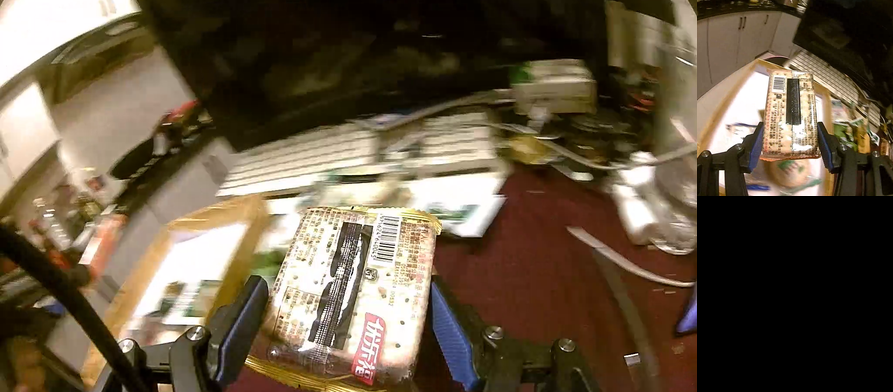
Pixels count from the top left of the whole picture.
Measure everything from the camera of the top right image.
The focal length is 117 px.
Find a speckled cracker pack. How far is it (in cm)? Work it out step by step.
Location: (791, 101)
Endpoints: (764, 114), (816, 114)
Span in pixels = 816 - 764 = 52 px
Physical span: about 5.0 cm
Depth = focal length * physical span / span in pixels = 117 * 5.0 / 52 = 11.2 cm
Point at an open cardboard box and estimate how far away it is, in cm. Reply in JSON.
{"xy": [721, 107], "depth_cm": 17.8}
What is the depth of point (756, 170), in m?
0.14
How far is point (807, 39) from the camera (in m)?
0.40
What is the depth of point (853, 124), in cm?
27.9
